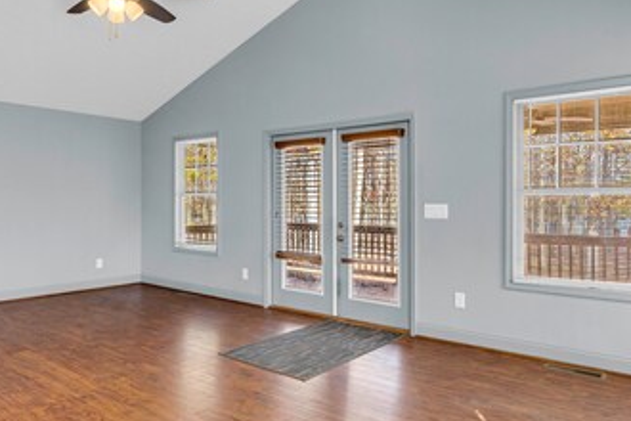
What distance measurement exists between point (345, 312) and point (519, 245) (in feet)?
6.25

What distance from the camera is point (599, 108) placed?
395cm

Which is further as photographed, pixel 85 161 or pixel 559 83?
pixel 85 161

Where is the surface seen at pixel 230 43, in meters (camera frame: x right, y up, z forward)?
(-1.03, 2.01, 6.10)

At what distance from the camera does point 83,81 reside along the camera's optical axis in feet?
19.9

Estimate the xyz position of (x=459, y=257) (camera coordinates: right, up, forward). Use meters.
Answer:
(1.24, -0.40, 4.56)

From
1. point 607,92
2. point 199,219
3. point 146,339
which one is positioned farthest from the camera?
point 199,219

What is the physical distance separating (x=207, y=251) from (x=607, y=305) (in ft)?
14.9

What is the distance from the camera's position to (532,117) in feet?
13.9

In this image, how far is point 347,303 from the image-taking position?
538 cm

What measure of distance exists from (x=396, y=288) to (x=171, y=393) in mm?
2434

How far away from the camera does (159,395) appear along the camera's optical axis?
3.37 m

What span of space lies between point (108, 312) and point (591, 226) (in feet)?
15.9

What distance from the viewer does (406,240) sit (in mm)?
4918

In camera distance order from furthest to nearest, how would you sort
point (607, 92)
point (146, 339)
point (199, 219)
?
point (199, 219) > point (146, 339) > point (607, 92)

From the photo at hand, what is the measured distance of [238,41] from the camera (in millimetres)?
6115

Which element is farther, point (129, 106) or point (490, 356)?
point (129, 106)

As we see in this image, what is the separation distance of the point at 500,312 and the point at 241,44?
4167 millimetres

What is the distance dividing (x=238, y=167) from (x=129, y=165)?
6.95ft

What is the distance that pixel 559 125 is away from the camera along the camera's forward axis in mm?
4126

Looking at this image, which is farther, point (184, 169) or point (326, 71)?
point (184, 169)

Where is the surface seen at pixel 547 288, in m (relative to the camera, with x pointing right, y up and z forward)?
(1.80, -0.60, 4.12)

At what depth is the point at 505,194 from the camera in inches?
168
